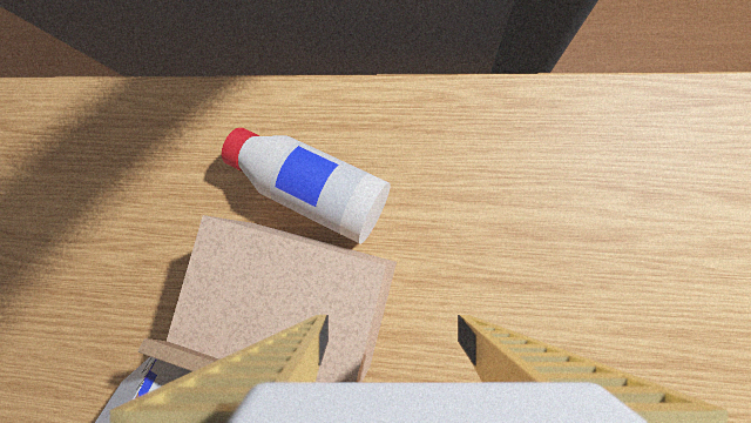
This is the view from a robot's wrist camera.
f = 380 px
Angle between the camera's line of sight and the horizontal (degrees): 80
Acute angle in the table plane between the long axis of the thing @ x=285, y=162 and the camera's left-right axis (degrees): 26
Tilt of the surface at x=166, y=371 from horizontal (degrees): 90
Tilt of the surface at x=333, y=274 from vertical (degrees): 90
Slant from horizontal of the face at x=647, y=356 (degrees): 0
